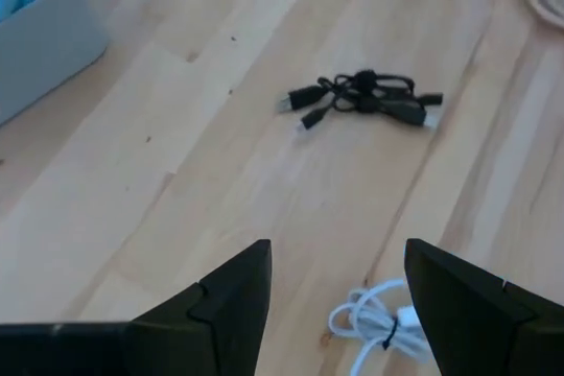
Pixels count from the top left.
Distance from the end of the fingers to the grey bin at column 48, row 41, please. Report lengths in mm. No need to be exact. 290 millimetres
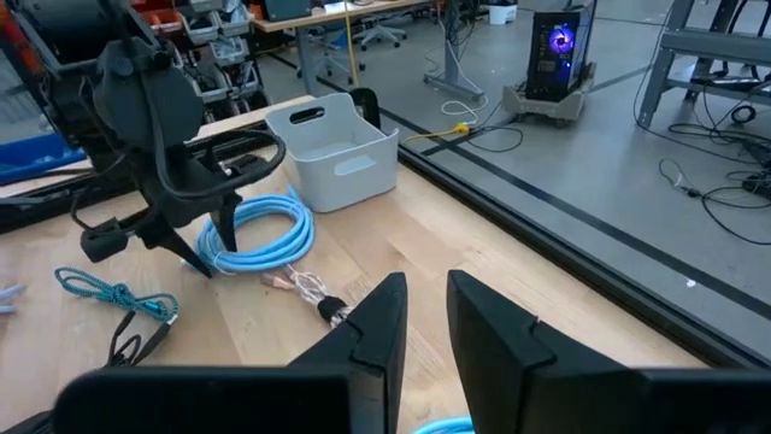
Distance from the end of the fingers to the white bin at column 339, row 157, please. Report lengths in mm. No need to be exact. 360 millimetres
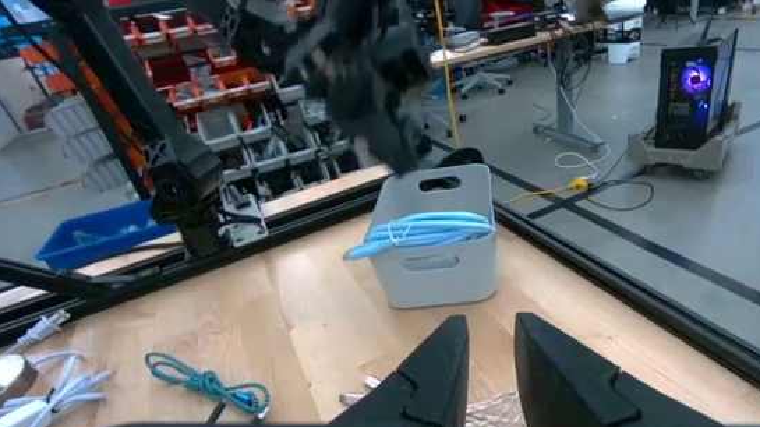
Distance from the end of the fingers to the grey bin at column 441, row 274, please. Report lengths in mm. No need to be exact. 333 millimetres
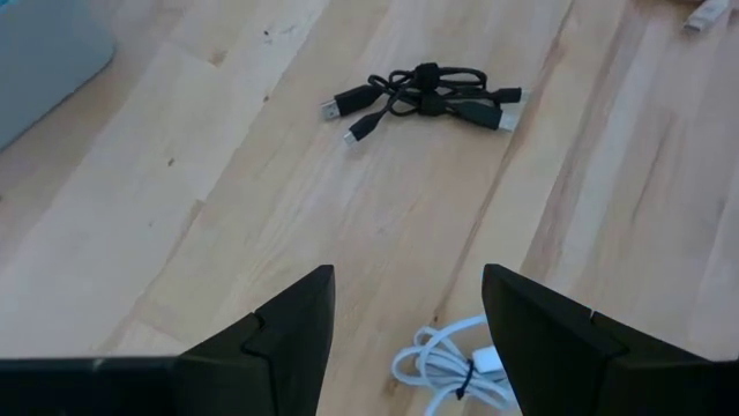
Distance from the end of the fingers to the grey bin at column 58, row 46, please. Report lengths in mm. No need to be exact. 288 millimetres
